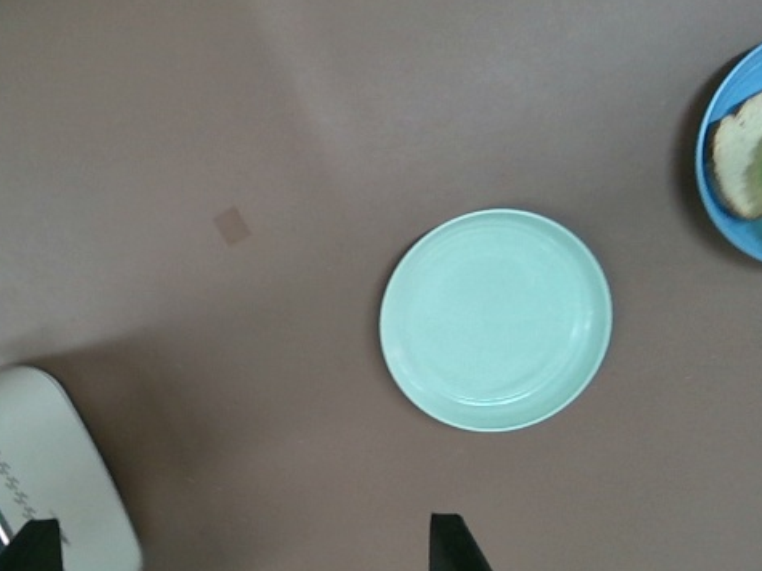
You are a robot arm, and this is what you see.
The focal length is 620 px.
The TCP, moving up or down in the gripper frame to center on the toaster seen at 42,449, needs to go 9.5 centimeters down.
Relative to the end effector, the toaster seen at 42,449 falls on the left.
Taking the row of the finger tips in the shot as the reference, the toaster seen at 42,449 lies above it.
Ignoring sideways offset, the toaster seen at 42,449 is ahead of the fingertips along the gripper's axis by 33.9 centimeters.
